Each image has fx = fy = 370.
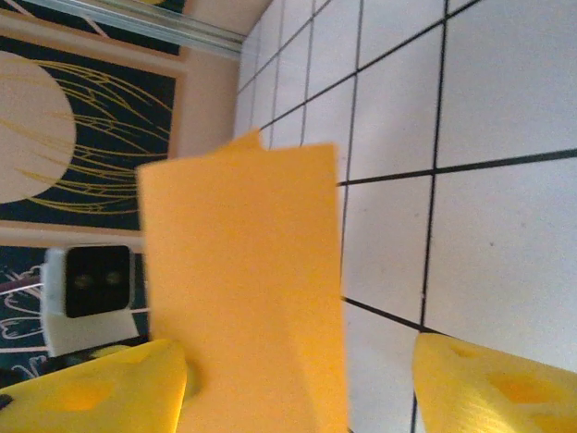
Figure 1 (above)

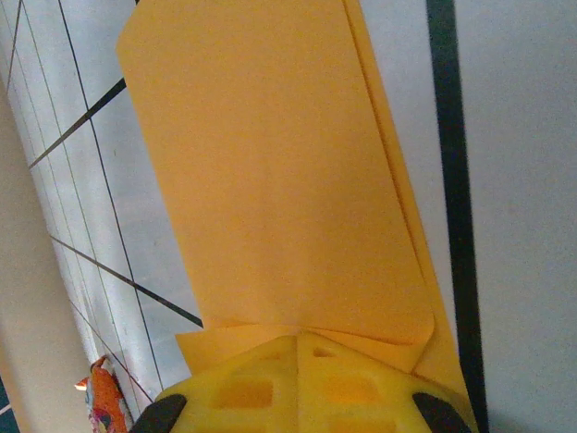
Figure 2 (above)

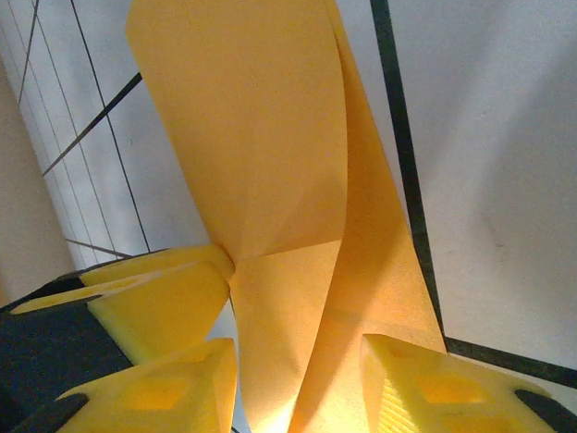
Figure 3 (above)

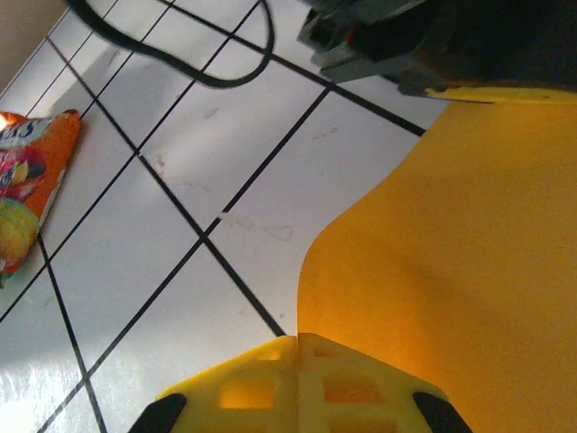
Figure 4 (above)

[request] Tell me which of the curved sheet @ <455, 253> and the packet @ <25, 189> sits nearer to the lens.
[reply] curved sheet
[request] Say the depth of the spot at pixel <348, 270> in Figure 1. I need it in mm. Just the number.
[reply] 310
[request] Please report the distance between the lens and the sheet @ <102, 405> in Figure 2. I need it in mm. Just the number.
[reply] 355
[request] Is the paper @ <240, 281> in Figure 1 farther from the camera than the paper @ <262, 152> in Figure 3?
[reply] Yes.
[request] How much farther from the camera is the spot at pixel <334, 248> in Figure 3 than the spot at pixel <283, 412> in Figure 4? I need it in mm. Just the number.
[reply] 44
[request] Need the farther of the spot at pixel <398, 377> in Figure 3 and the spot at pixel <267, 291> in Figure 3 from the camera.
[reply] spot at pixel <267, 291> in Figure 3
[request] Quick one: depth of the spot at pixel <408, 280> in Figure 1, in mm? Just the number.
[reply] 245
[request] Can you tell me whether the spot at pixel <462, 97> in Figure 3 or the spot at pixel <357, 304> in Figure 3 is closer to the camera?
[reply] spot at pixel <462, 97> in Figure 3
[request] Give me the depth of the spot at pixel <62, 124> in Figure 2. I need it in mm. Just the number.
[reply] 263
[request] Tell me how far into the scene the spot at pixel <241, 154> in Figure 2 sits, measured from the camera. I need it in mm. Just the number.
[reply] 93
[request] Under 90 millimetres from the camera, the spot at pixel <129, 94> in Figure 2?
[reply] No.
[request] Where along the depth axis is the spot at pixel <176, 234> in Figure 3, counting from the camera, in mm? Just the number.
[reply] 193
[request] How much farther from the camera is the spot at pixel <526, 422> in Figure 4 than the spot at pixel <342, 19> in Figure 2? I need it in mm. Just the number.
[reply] 40
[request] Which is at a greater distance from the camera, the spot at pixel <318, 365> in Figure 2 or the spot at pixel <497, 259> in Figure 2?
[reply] spot at pixel <318, 365> in Figure 2
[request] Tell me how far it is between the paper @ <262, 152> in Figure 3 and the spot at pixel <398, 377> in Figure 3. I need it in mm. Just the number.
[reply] 75
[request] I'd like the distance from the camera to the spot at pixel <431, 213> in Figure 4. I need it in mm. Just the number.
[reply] 136
